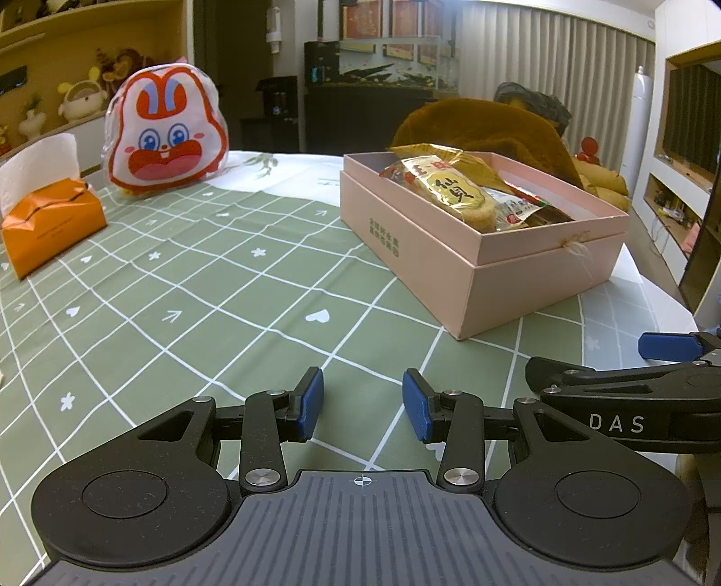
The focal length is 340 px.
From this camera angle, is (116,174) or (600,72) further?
(600,72)

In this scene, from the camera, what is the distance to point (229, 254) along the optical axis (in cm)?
28.2

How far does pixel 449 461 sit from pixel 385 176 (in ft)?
0.697

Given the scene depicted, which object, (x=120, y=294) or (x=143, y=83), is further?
(x=143, y=83)

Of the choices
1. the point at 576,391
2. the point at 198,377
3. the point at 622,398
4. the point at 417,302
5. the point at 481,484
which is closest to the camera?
the point at 481,484

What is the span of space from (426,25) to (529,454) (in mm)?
4168

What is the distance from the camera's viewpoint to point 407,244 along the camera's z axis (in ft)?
0.733

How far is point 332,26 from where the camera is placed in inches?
78.80

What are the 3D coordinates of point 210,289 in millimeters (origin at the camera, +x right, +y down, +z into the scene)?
(-114, -7, 239)

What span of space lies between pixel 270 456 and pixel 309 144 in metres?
2.522

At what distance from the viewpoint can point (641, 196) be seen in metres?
2.744

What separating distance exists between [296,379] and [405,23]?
3915mm

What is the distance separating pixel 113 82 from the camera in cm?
93.3

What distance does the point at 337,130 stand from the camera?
82.99 inches

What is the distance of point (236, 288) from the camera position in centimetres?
23.9

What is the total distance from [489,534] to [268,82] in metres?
2.609

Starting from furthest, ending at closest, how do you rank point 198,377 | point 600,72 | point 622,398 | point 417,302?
1. point 600,72
2. point 417,302
3. point 198,377
4. point 622,398

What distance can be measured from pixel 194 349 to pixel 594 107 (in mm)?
4870

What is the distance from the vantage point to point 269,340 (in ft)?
0.643

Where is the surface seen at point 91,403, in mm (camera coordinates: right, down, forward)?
(-159, 62, 144)

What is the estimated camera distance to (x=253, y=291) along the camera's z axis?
0.777 ft

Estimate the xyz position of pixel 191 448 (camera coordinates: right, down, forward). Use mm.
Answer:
(-39, 35, 65)

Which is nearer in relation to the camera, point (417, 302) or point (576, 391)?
point (576, 391)
